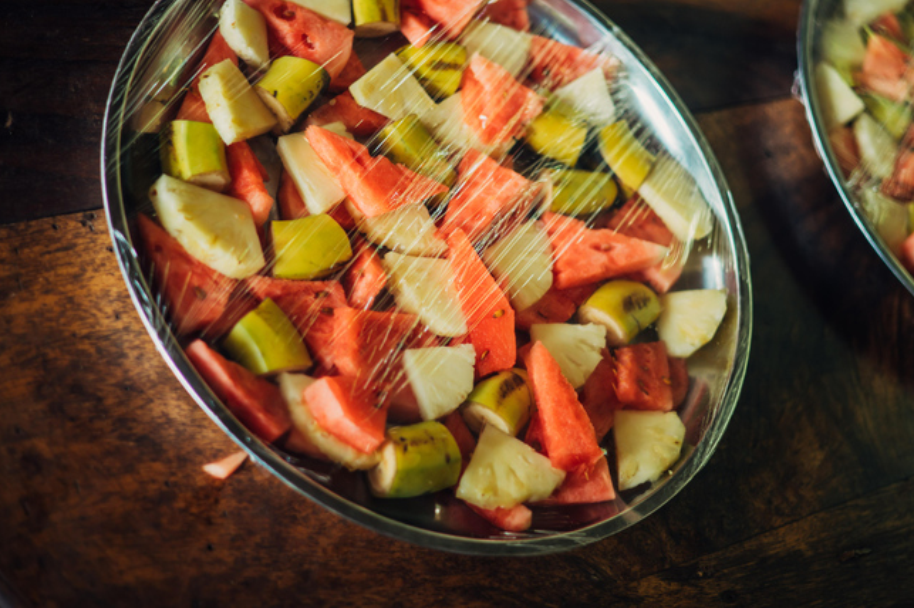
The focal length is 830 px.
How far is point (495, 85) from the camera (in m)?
0.474
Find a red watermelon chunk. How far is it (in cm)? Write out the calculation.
Pixel: (482, 308)
Endpoints: (457, 230), (503, 370)
Size in pixels = √((503 − 457)² + (370 − 230)²) = 147 px
Real size ≈ 7.4 cm
Distance from the camera = focal length × real size / size in pixels = 830 × 7.4 / 147 = 41.8 cm
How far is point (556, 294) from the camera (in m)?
0.458
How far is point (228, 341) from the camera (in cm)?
36.7
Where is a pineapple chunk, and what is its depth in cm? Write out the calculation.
Pixel: (209, 226)
Endpoints: (154, 182), (262, 267)
Size in pixels = √((262 − 154)² + (267 − 182)²) = 137 px
Real size ≈ 6.2 cm
Distance from the camera = focal length × real size / size in pixels = 830 × 6.2 / 137 = 37.6 cm
